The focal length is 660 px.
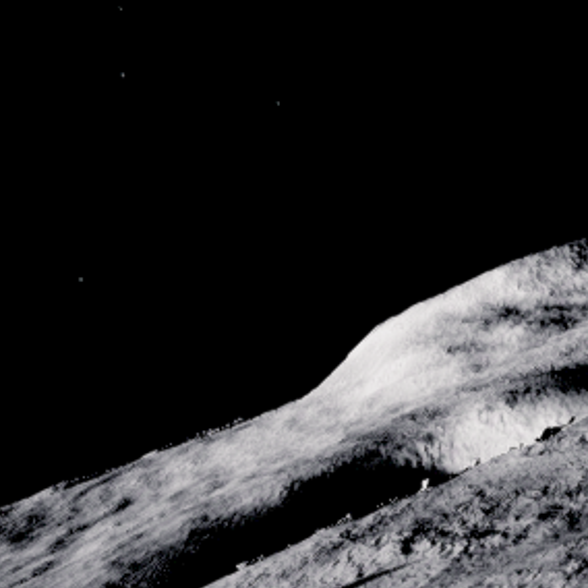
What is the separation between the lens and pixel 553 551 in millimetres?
20843

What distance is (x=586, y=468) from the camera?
37.0 meters

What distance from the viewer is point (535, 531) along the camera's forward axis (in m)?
28.1

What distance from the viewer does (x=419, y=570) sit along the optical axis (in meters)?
30.2

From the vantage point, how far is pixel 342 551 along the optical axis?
42.8m

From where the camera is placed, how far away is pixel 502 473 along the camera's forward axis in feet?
156

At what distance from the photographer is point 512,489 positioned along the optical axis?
131ft

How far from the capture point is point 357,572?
35.6 m

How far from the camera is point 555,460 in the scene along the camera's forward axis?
44.0m
